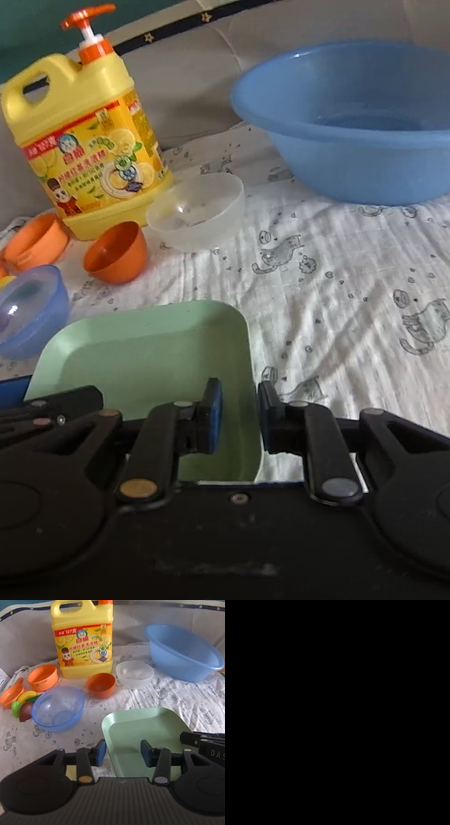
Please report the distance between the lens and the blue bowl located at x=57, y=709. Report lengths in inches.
10.4
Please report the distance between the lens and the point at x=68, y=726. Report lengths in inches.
8.2
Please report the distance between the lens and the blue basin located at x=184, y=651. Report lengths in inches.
16.4
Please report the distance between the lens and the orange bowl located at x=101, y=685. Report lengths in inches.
11.8
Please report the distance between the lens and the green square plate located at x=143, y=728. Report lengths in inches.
7.2
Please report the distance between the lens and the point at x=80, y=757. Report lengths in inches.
3.4
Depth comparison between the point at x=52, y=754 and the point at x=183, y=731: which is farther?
point at x=183, y=731
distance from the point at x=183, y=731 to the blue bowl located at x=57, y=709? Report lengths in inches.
9.8
